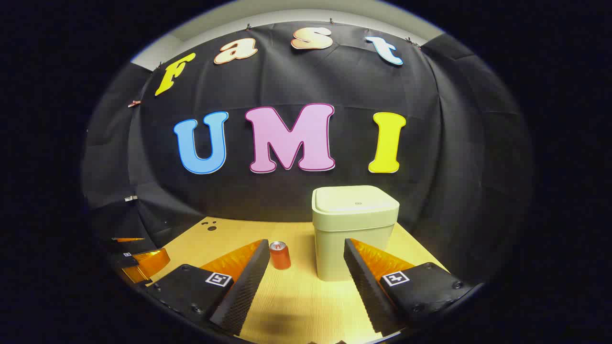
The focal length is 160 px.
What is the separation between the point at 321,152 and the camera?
59.7cm

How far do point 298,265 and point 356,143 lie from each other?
0.572 m

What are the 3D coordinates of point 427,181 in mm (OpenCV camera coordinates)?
(628, 31, 606)

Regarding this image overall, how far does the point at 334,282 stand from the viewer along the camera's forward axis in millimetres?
353

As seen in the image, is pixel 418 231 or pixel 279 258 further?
pixel 418 231

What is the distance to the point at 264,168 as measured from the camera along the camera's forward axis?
0.625 m

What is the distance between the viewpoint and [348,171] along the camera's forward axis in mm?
627

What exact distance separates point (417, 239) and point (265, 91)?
3.803 ft

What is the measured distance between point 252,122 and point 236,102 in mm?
131

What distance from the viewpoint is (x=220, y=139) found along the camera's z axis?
1.838ft

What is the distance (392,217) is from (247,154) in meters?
0.571

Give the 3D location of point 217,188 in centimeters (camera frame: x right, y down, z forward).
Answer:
(-43.6, 6.5, 66.6)

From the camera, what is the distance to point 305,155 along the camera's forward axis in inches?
23.71

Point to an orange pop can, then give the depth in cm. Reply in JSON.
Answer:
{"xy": [280, 254], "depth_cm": 41.0}

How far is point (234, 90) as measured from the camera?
1.625 ft

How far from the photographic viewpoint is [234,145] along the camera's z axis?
58.2 cm

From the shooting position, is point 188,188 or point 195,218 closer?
point 188,188

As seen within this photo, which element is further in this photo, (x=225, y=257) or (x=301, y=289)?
(x=301, y=289)

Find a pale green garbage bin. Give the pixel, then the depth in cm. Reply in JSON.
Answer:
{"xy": [355, 228], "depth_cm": 29.2}

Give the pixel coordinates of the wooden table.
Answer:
(296,301)
